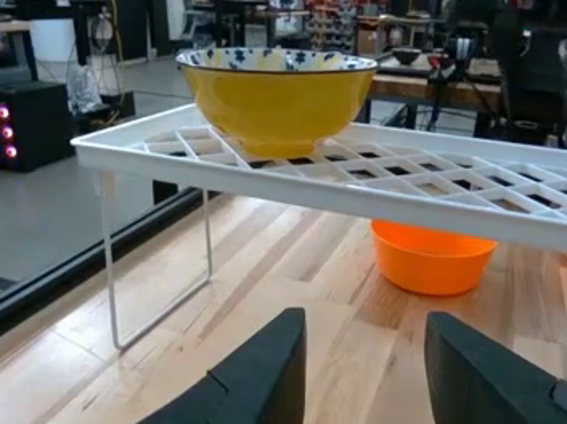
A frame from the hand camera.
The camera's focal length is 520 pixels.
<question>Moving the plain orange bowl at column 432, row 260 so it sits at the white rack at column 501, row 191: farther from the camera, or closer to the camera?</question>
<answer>closer</answer>
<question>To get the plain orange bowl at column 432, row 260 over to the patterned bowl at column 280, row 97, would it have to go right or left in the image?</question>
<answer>left</answer>
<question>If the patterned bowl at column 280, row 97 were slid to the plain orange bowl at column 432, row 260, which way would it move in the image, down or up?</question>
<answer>down</answer>
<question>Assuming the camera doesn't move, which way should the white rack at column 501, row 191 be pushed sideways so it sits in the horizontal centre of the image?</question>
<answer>left</answer>
